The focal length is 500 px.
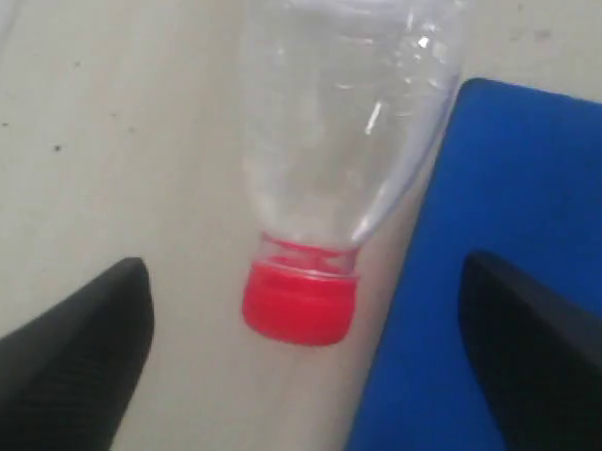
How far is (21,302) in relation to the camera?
213mm

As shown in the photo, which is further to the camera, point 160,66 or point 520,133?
point 160,66

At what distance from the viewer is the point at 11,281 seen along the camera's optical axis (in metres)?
0.215

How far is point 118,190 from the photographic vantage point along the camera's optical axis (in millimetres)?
206

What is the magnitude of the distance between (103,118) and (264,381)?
0.412ft

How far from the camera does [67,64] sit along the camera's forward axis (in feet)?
0.721

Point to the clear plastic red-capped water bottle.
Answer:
(346, 128)

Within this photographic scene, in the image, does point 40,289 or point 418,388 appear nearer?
point 418,388

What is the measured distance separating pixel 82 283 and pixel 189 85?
90 mm

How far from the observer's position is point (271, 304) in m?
0.178

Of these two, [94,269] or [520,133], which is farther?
[94,269]

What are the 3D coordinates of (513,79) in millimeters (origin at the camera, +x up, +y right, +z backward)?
(49, 70, -166)

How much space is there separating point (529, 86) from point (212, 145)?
0.115m

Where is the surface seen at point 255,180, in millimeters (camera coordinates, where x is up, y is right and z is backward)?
(17, -17, -189)

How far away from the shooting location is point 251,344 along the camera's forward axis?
184mm

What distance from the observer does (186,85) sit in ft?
0.662

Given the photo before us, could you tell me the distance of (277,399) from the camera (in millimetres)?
179
